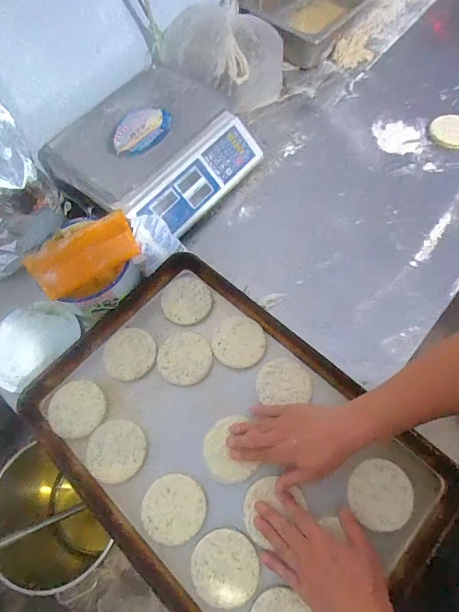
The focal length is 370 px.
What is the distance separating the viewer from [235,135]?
2.554 ft

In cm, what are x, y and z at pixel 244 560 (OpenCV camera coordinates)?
(2.1, 35.9, 51.8)

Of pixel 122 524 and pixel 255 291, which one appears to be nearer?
pixel 122 524

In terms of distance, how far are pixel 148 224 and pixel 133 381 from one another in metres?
0.28

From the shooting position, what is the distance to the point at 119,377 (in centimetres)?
63.5

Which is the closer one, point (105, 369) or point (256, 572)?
point (256, 572)

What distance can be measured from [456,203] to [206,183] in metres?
0.53

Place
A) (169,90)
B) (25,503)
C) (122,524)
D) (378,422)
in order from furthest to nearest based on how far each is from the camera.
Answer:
(25,503)
(169,90)
(122,524)
(378,422)

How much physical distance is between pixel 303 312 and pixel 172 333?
24.6 cm

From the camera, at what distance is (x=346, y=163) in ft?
2.76

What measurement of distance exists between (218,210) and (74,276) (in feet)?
1.07

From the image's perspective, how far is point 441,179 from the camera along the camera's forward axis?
2.645ft

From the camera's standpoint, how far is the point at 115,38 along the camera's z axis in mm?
815

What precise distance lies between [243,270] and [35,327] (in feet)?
1.36

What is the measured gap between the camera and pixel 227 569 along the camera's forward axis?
0.51m

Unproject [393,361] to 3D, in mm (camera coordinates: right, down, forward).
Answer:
(289, 98, 646)

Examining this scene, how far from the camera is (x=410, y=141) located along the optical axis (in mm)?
859

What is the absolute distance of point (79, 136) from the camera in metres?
0.73

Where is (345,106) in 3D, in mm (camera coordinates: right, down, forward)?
(291, -501, 921)

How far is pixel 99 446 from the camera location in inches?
23.22

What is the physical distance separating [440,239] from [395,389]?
1.342ft

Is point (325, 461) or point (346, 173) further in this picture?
point (346, 173)

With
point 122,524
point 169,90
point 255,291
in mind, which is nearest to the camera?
point 122,524
